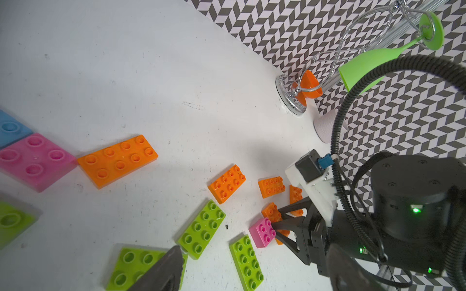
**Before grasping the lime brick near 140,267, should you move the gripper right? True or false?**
false

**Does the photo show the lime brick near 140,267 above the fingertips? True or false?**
false

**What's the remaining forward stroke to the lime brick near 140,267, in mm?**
31

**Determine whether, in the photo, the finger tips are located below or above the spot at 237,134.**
below

